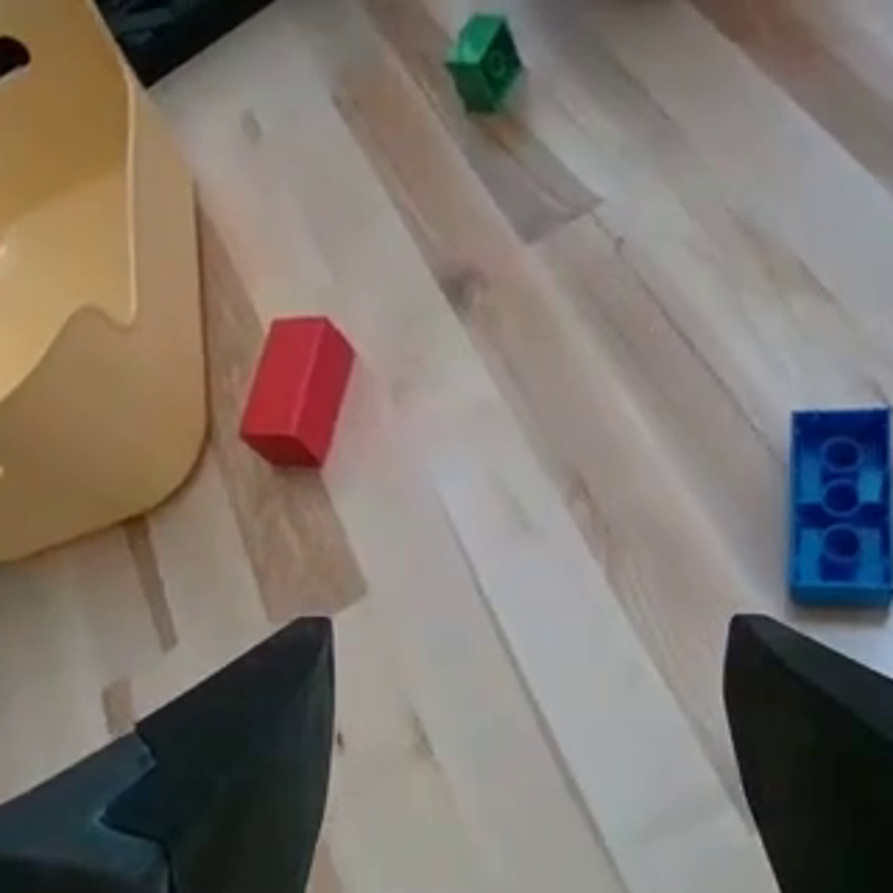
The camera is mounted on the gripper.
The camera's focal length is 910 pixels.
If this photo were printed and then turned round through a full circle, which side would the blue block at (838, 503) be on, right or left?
right
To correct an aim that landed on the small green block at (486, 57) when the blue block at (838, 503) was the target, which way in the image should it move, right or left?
right
